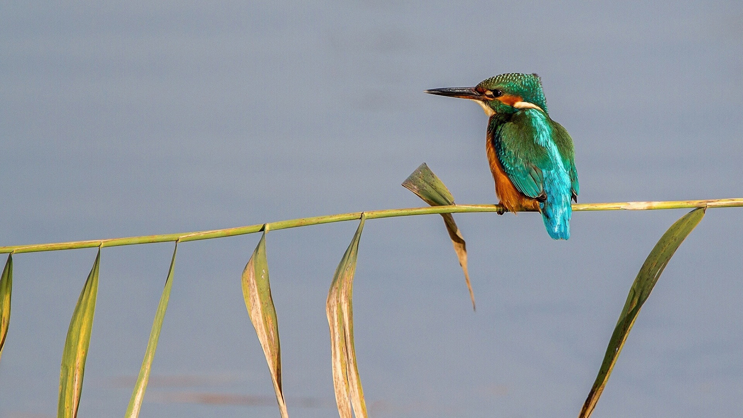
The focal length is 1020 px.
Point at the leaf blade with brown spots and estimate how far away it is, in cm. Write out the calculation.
Position in the image: (441, 199)
Opposite edges: (419, 166), (474, 307)
Span in the image = √((474 − 419)² + (307 − 166)²) = 151 px
Physical span ≈ 10.8 cm
Distance from the camera = focal length × physical span / span in the image = 1020 × 10.8 / 151 = 73.0 cm
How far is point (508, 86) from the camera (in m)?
1.001
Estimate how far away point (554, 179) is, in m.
0.889
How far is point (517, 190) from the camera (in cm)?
91.8
